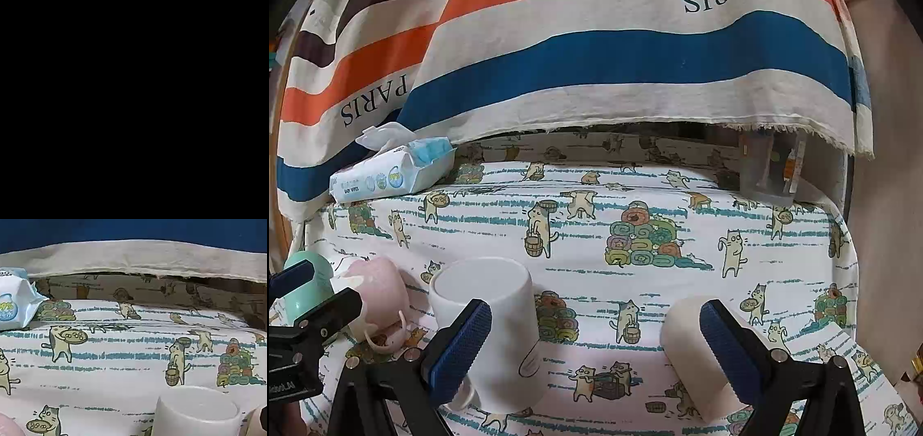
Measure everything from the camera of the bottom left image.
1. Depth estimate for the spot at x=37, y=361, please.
approximately 22.4 cm
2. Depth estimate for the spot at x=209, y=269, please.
approximately 33.8 cm
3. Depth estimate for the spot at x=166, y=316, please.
approximately 36.8 cm
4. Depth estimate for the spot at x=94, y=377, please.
approximately 24.6 cm
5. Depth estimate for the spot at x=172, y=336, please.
approximately 27.8 cm
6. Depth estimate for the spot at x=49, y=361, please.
approximately 22.8 cm
